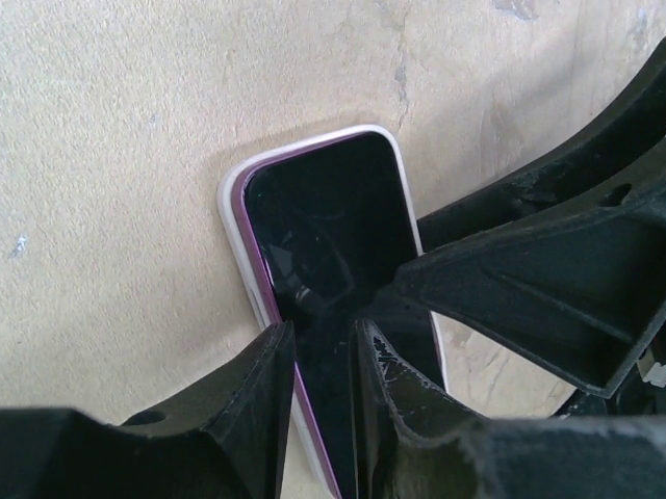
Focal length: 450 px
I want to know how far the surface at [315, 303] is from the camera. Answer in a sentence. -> Along the camera's viewing axis, the surface at [315, 303] is 6.6 inches out.
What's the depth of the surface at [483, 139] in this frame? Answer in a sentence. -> In camera coordinates, the surface at [483, 139] has a depth of 8.5 inches.
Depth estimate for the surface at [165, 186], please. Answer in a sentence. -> In camera coordinates, the surface at [165, 186] has a depth of 5.9 inches.
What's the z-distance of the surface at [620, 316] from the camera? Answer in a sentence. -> The surface at [620, 316] lies at roughly 5.3 inches from the camera.
